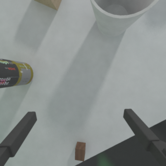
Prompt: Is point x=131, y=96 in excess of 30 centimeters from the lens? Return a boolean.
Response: False

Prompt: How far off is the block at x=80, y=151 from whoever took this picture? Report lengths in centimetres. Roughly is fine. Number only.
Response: 20

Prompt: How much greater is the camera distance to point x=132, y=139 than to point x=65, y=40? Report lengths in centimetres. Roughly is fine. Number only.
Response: 35

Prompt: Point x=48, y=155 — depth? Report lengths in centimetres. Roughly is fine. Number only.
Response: 24

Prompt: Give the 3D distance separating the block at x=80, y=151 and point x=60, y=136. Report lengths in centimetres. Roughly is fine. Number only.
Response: 6

